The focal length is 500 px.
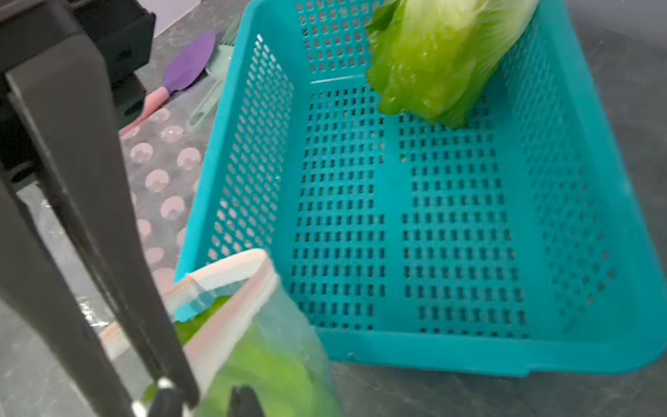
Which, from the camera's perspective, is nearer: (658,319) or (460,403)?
(658,319)

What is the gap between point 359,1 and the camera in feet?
1.699

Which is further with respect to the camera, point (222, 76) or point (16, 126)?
point (222, 76)

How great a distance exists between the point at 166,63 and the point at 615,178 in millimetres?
543

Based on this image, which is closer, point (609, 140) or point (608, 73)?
point (609, 140)

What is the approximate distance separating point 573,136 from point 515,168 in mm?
93

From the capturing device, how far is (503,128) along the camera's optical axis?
481 mm

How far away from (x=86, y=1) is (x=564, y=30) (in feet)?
1.203

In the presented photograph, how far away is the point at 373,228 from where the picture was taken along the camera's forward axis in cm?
45.8

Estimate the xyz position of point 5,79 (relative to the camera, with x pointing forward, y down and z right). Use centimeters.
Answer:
(8.6, -2.3, -6.5)

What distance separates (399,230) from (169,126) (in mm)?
301

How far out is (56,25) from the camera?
92 millimetres

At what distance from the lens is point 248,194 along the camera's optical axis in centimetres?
43.2

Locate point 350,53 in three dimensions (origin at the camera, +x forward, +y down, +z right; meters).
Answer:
(0.550, -0.156, 0.015)

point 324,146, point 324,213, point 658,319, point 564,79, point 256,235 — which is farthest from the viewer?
point 324,146

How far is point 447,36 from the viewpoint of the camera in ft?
1.388

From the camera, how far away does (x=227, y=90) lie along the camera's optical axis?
0.436 metres

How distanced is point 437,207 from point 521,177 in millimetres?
65

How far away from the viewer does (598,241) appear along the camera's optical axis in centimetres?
33.3

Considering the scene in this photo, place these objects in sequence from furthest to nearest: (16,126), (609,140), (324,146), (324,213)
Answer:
(324,146)
(324,213)
(609,140)
(16,126)

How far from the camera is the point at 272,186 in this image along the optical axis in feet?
1.554

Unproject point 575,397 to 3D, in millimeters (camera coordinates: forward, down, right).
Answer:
(376, 103, 138)

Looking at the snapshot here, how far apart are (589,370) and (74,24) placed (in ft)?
0.869
